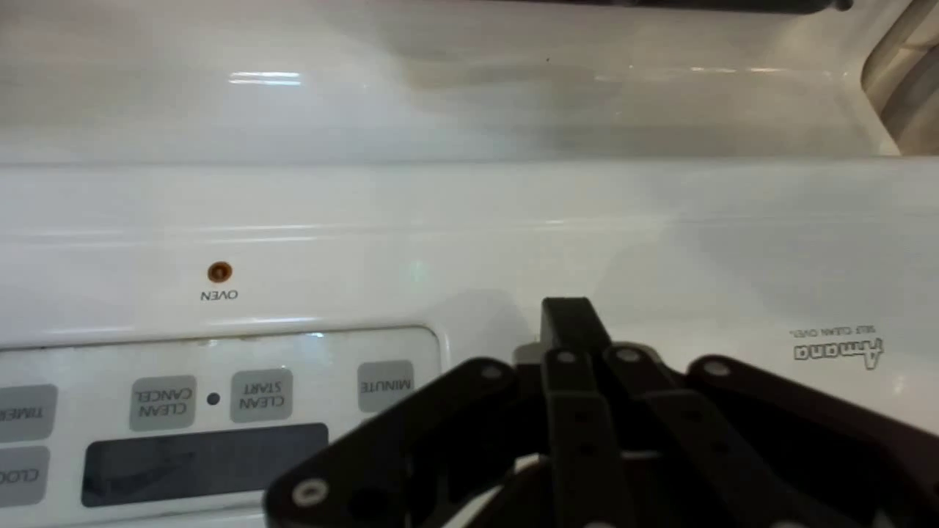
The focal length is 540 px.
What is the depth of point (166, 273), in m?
0.179
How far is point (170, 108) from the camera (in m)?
0.271
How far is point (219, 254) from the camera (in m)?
0.184
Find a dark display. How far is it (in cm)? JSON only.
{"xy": [206, 463], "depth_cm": 16.7}
